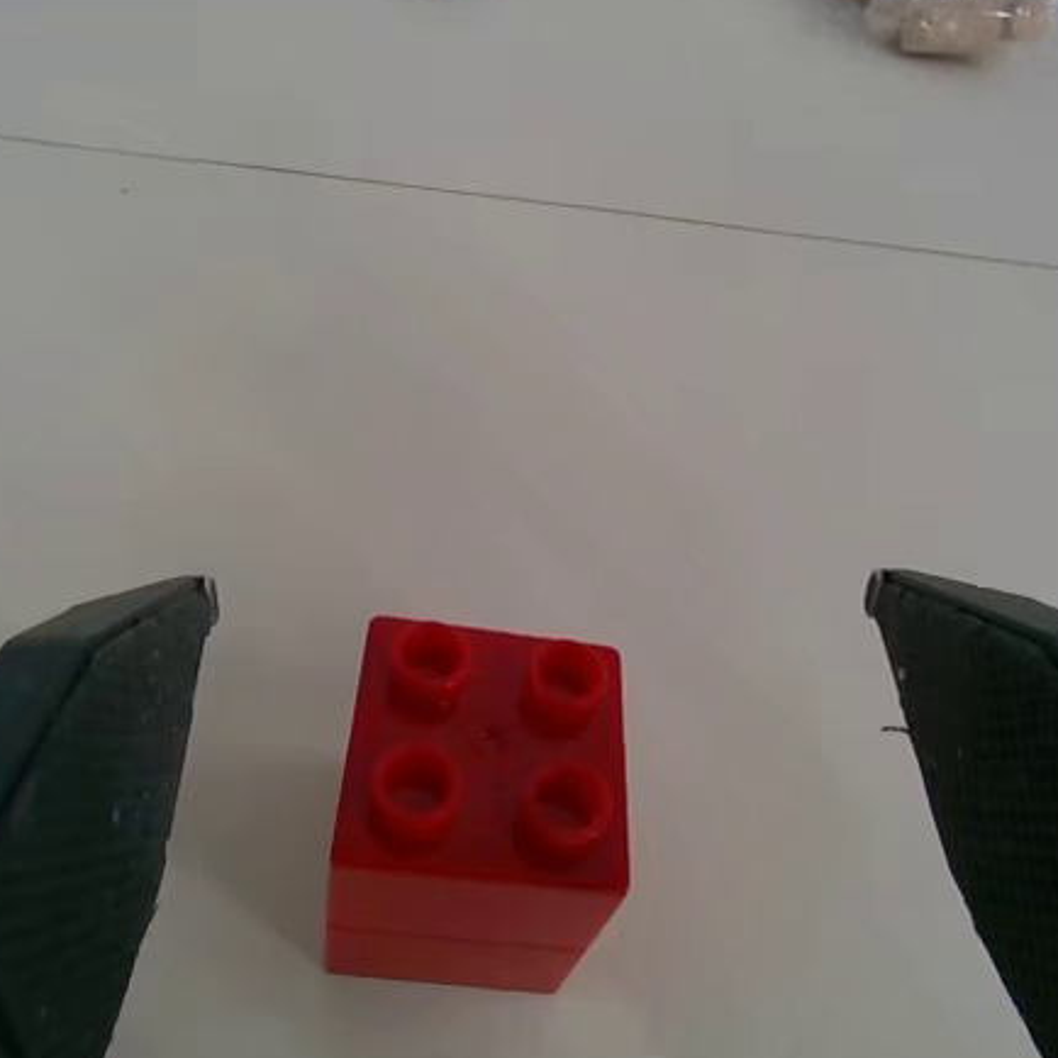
[INFO] the red cube at pixel (474, 800) physical width (mm): 32
[INFO] estimated depth of the red cube at pixel (474, 800) (mm): 109
